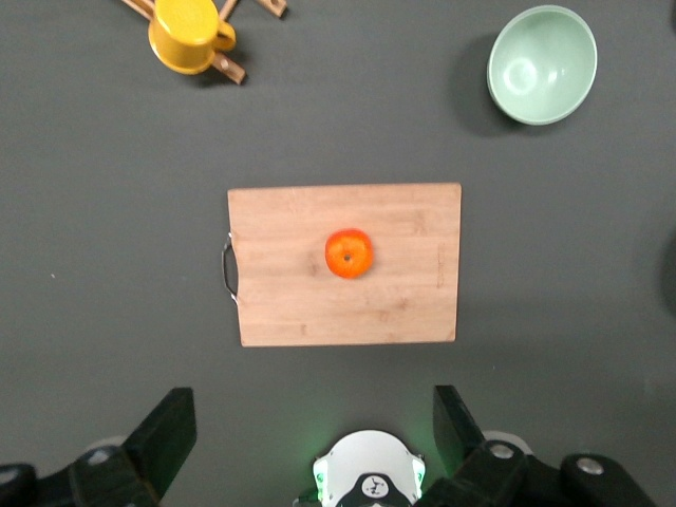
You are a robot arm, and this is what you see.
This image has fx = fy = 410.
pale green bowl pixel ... (542, 63)
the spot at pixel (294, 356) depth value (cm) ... 64.7
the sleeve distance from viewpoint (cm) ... no sleeve in this image
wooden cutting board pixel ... (301, 301)
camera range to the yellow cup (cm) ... 44.2
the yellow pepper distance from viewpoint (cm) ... not in the image
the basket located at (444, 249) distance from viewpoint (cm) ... basket not found
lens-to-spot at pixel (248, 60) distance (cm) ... 55.0
